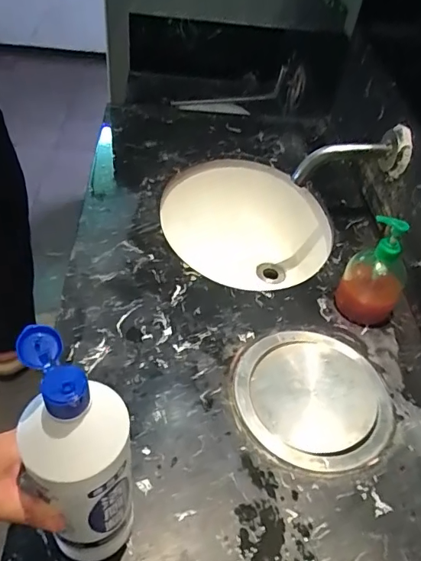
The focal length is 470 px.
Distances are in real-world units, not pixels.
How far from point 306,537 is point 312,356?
22.8cm

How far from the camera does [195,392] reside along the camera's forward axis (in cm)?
59.8

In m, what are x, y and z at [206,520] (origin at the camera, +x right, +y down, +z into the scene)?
(-0.004, 0.251, 0.495)

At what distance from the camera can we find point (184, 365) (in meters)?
0.625

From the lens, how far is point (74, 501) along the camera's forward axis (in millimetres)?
333

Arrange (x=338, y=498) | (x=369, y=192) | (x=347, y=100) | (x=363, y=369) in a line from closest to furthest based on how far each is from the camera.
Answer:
(x=338, y=498), (x=363, y=369), (x=369, y=192), (x=347, y=100)

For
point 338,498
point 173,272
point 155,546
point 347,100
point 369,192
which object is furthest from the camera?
point 347,100

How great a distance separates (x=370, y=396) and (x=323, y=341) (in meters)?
0.097

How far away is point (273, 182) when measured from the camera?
1.008m

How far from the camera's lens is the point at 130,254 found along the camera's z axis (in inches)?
29.88

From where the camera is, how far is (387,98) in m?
0.888

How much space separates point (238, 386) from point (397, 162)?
18.07 inches

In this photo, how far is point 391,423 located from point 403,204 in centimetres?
36.2

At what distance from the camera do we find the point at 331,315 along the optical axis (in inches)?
27.99

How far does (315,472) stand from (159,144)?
686mm

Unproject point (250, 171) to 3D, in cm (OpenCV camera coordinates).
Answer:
(8.4, -23.1, 100.3)

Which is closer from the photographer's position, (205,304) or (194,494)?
(194,494)

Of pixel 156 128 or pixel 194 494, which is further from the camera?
pixel 156 128

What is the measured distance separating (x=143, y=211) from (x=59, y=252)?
1.131m

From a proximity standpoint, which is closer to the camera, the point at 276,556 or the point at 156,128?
the point at 276,556

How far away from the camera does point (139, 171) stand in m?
0.966

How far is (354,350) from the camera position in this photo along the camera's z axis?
2.177 feet

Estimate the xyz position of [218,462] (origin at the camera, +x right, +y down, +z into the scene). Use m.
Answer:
(0.010, 0.207, 0.537)
